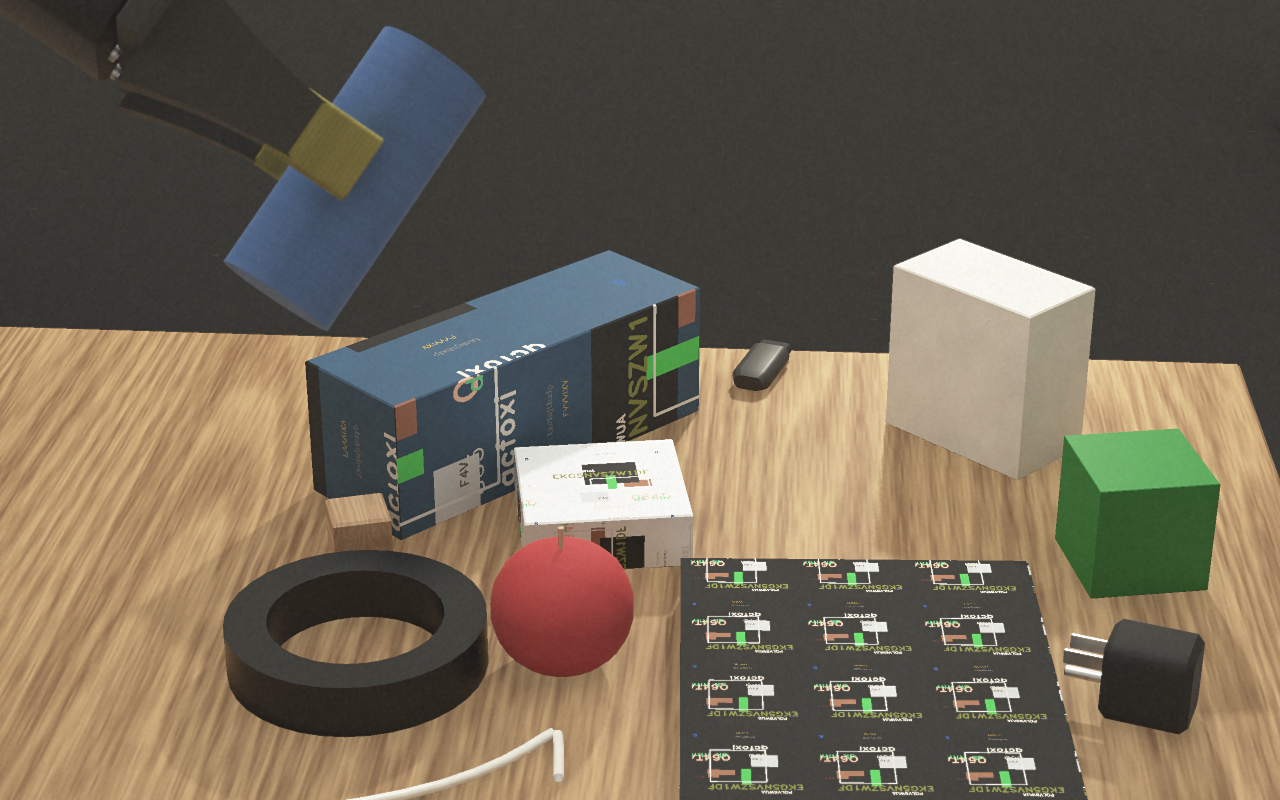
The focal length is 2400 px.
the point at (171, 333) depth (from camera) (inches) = 52.9
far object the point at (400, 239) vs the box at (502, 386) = point at (400, 239)
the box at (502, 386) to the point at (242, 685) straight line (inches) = 8.5
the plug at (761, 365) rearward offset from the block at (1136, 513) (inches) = 8.3
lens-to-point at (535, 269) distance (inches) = 146.0
